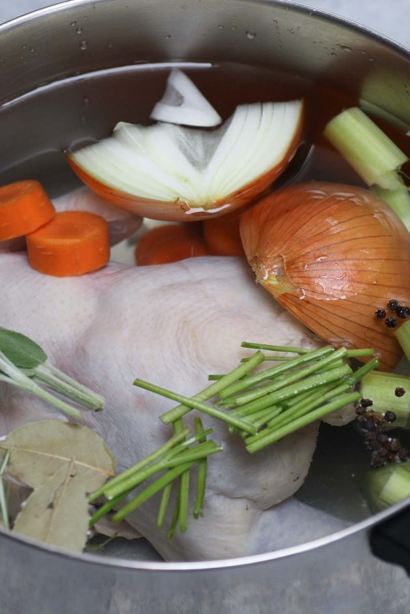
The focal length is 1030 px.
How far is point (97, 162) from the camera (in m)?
0.370
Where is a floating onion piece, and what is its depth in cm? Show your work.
Position in the image: (192, 162)
Edge pixels: (85, 182), (298, 143)
Size in the image = sqrt((298 - 85)^2 + (182 - 143)^2) = 217 px
True size: about 7.7 cm
Distance = focal length * true size / size in the image = 1030 * 7.7 / 217 = 36.5 cm
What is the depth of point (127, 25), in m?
0.378
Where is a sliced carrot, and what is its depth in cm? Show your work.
Position in the image: (69, 244)
Edge pixels: (28, 255), (108, 234)
Size in the image = sqrt((108 - 28)^2 + (255 - 234)^2) = 83 px
True size: about 2.9 cm
Distance = focal length * true size / size in the image = 1030 * 2.9 / 83 = 36.0 cm
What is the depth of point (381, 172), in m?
0.370
